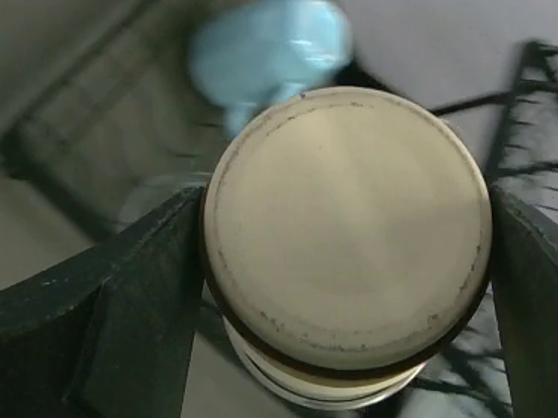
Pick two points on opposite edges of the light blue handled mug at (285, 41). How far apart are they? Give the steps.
Actual span ≈ 13.3 cm
Edges: (201, 91), (340, 10)
Span in the image = √((340 − 201)² + (91 − 10)²) = 161 px
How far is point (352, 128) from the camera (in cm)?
13.8
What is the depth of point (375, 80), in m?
0.579
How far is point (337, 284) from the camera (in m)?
0.120
